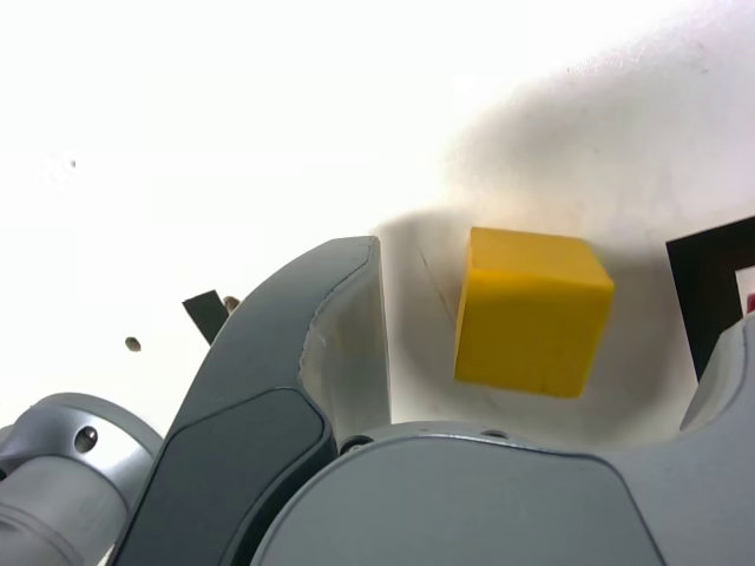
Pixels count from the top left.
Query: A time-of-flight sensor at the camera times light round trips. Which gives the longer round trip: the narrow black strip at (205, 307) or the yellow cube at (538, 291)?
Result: the narrow black strip
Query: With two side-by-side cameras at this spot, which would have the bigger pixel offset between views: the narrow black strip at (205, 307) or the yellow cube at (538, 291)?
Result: the yellow cube
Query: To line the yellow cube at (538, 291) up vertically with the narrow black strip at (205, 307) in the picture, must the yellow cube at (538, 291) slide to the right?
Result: no
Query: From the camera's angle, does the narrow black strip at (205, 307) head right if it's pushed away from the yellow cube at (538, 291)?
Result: no
